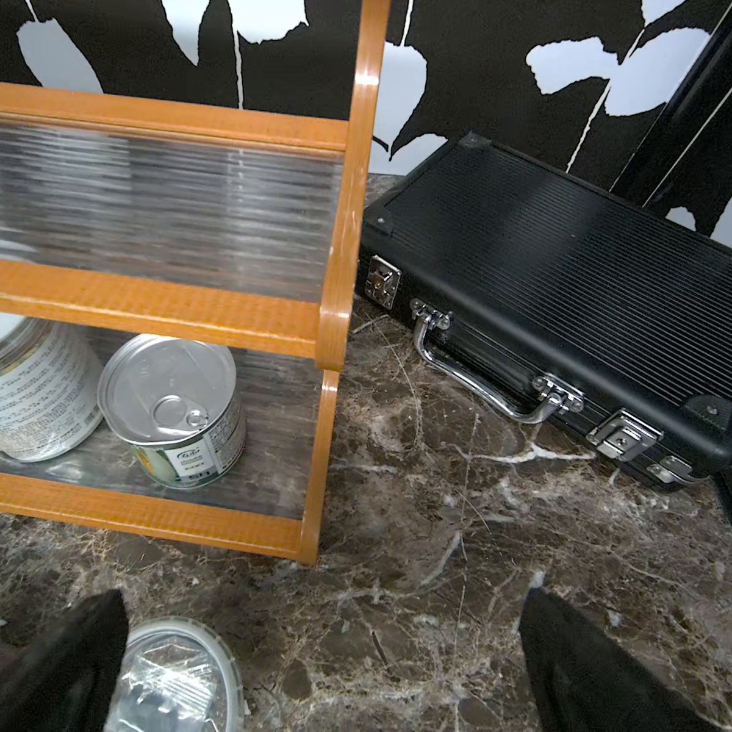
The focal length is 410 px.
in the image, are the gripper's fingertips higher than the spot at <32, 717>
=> yes
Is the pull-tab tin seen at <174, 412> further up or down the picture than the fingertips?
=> up
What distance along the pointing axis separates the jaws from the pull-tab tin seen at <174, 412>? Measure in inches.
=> 5
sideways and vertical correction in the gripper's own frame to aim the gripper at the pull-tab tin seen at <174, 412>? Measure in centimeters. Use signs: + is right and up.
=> [-8, -3]
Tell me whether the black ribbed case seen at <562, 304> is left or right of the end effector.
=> right
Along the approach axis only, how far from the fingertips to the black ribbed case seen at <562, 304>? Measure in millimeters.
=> 226
